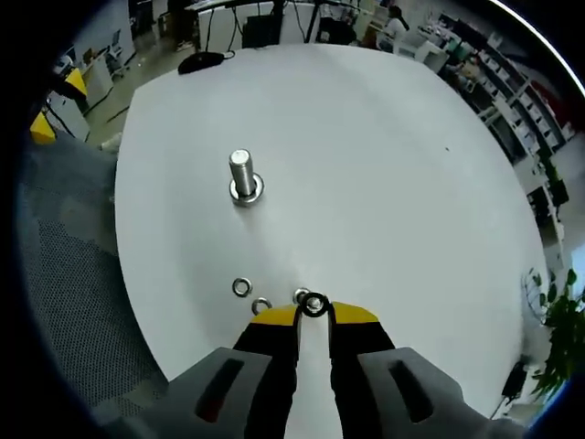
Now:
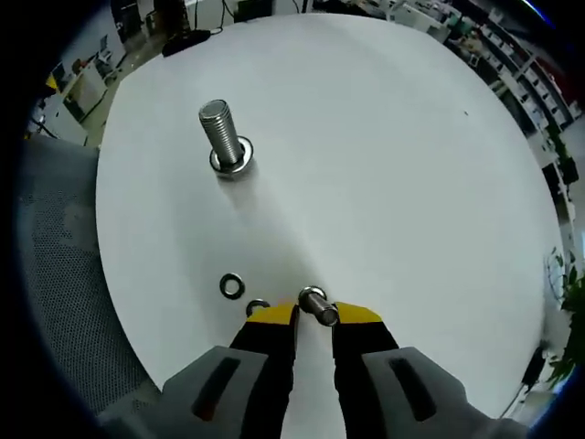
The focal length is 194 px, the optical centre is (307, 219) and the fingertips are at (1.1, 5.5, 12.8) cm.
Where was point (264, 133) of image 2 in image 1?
[270, 157]
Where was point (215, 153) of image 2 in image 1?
[234, 184]
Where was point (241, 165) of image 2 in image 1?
[254, 197]
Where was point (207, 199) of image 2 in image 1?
[222, 220]
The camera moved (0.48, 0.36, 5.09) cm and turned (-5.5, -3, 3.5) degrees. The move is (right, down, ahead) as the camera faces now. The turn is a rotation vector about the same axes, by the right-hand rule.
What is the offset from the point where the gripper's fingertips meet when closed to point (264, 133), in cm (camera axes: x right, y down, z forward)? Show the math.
Match in image 1: (270, 157)
Lens distortion: too large to triangulate
Depth ≈ 16.3 cm
Right of the camera ≈ -3.9 cm
Down from the camera ≈ -7.9 cm
Offset = (right, down, depth) - fingertips = (-3.9, -7.9, 16.3) - (1.1, 5.5, 12.8) = (-5.0, -13.4, 3.5) cm
Between the fingers? no
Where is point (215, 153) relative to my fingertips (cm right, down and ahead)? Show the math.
Match in image 1: (234, 184)
Lens distortion: too large to triangulate
Depth ≈ 13.7 cm
Right of the camera ≈ -7.4 cm
Down from the camera ≈ -5.4 cm
Offset = (right, down, depth) - fingertips = (-7.4, -5.4, 13.7) - (1.1, 5.5, 12.8) = (-8.5, -10.9, 0.9) cm
Between the fingers? no
